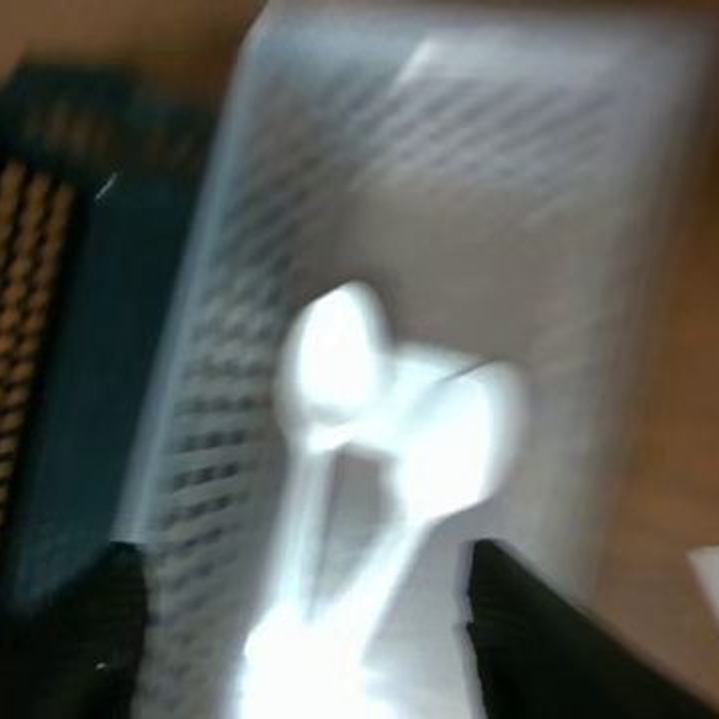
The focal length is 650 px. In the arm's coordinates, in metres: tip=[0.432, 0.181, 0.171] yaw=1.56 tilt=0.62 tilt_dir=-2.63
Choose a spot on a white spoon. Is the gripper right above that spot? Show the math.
White spoon: at (464, 436)
Going straight down, the gripper lands at: (442, 486)
Error right in the image ≈ 0.009 m
Error up in the image ≈ 0.020 m
Image right, in the arm's axes = (cos(yaw), sin(yaw)) = (cos(1.56), sin(1.56)) = (0.011, 1.000)
Image up, in the arm's axes = (-sin(yaw), cos(yaw)) = (-1.000, 0.011)
Move = error right × image right + error up × image up = 0.009 × (0.011, 1.000) + 0.020 × (-1.000, 0.011) = (-0.020, 0.009) m
Goal = tip + move = (0.432, 0.181) + (-0.020, 0.009) = (0.412, 0.190) m
Distance to move = √((-0.020)² + 0.009²) = 0.022 m
Lined up (within 0.02 m)? 0.022 ≥ 0.02, so no
